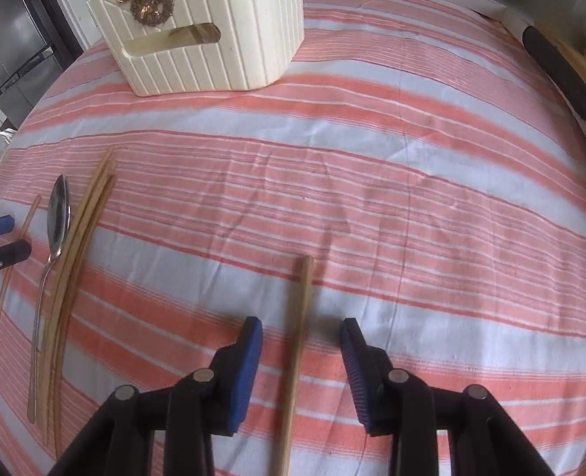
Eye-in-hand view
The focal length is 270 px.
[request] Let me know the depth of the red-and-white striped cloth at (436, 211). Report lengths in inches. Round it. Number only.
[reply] 6
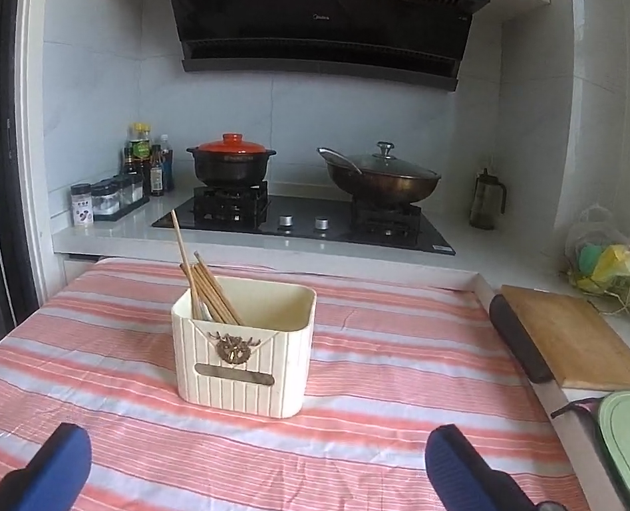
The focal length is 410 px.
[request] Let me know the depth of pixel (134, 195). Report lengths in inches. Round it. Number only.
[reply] 45
